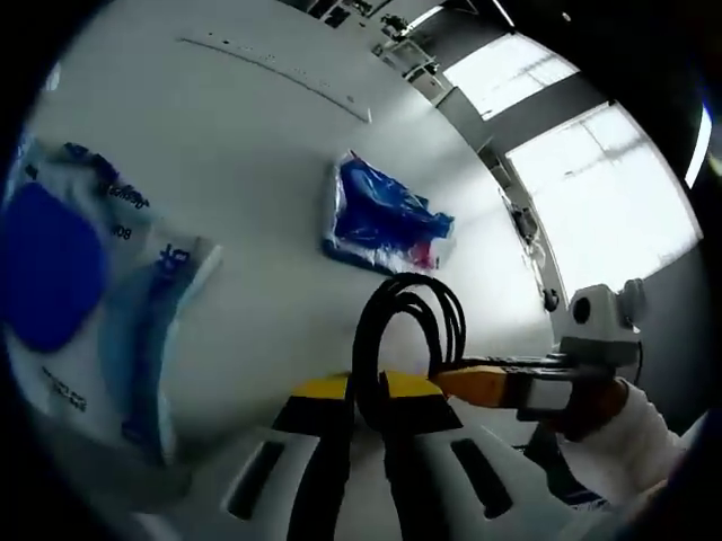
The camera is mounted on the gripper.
Depth to point column 476, row 416, please. In cm, please. Digits only.
21.9

Depth to point column 254, row 202, please. In cm, please. Digits only.
13.2

Depth to point column 509, row 107, please. In cm, please. Digits only.
206.5

Depth to point column 325, row 97, please. In cm, please. Digits only.
23.6

Depth to point column 322, row 204, please. In cm, please. Digits only.
17.2

Depth to point column 422, row 388, please. In cm, please. Digits only.
9.0

Say the depth of point column 287, row 351. In cm, please. Digits only.
11.7

